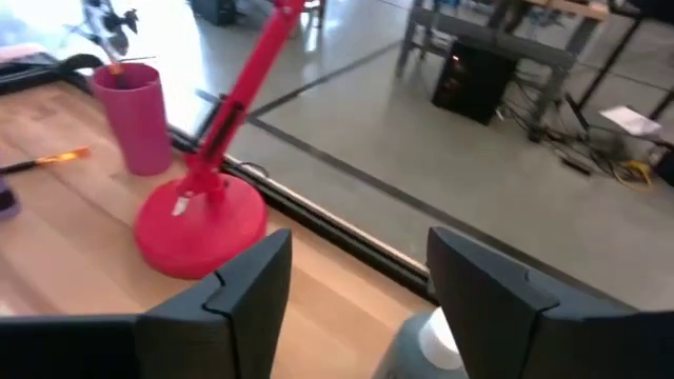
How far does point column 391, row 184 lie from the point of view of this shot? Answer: 185 cm.
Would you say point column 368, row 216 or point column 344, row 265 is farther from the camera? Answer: Point column 368, row 216.
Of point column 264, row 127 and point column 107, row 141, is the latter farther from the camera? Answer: No.
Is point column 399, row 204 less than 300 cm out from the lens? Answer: Yes.
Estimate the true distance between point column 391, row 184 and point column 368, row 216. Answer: 29 cm.
